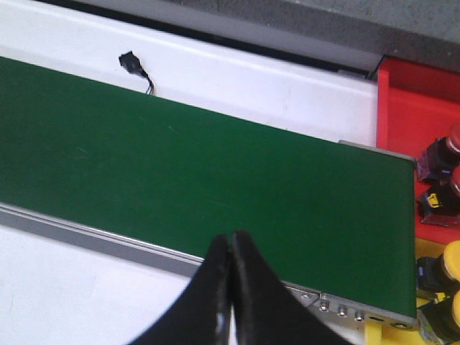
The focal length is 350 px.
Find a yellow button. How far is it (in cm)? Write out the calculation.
Pixel: (453, 248)
Endpoints: (451, 242), (451, 277)
Apparent span = 277 − 242 = 35 px
Real span ≈ 2.8 cm
Depth = focal length × real span / apparent span = 350 × 2.8 / 35 = 28.0 cm
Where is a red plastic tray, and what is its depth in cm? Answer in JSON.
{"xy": [419, 96], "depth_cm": 48.1}
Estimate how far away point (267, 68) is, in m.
0.490
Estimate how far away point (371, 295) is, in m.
0.277
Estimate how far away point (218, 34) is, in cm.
50.3
